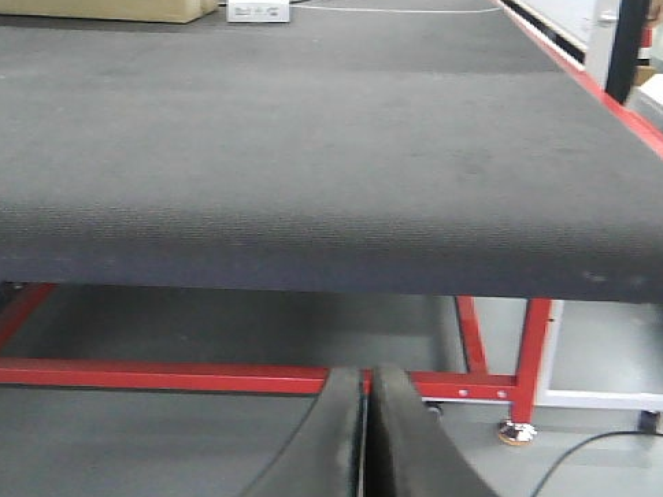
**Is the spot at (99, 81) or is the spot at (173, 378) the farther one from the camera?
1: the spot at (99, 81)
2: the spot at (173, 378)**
2: the spot at (173, 378)

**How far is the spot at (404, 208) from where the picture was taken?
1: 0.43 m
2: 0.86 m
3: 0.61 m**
3: 0.61 m

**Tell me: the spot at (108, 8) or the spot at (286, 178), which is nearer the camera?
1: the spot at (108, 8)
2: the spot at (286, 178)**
2: the spot at (286, 178)

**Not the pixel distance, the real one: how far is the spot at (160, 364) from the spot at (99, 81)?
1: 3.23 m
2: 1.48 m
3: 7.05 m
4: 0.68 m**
4: 0.68 m

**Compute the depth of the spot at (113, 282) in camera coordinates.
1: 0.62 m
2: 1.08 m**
1: 0.62 m

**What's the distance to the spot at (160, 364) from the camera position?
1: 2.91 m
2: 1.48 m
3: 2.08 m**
2: 1.48 m

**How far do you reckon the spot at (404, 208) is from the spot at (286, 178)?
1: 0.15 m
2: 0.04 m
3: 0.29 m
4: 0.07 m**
1: 0.15 m

